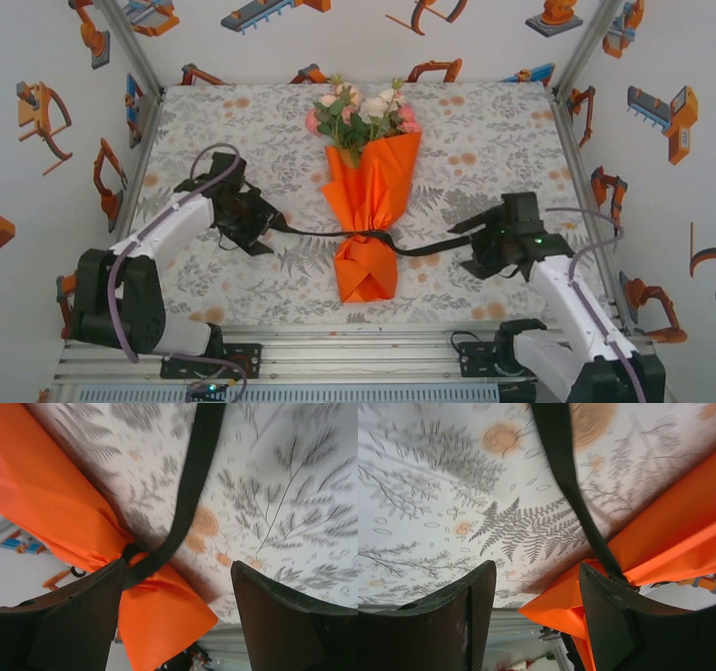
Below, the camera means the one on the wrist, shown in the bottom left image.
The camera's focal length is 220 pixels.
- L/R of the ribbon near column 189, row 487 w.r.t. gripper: right
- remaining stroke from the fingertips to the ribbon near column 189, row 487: 3.3 inches
